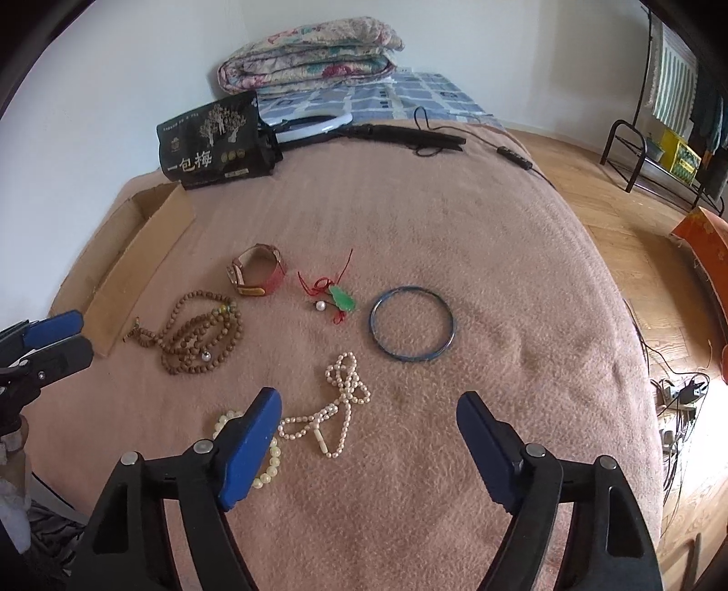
In camera coordinates, point (326,177) has a depth of 365 millimeters.
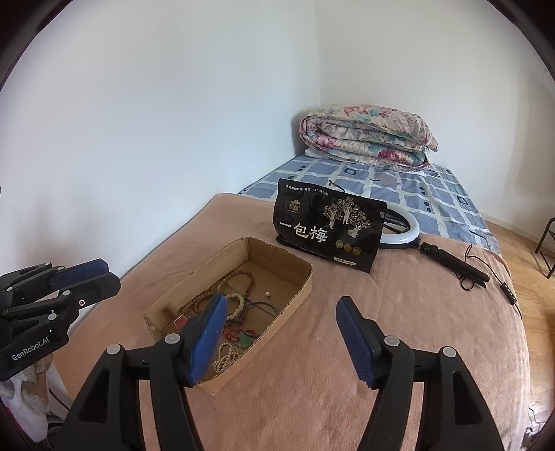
In camera coordinates, point (210,373) has a depth of 261 millimeters.
